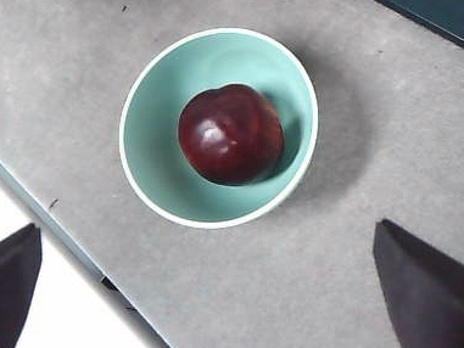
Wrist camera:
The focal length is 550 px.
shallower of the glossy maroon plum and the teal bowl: the glossy maroon plum
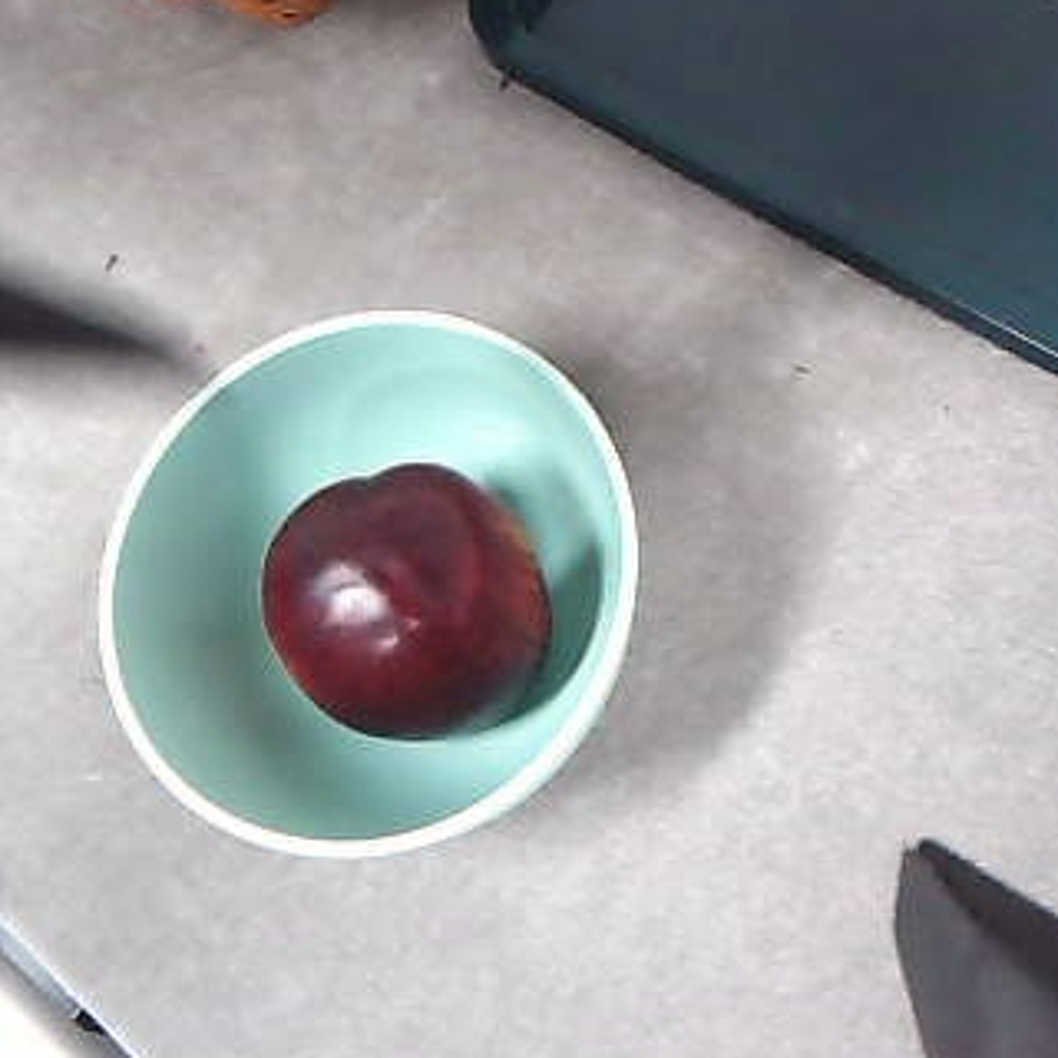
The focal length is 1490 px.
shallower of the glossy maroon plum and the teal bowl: the glossy maroon plum
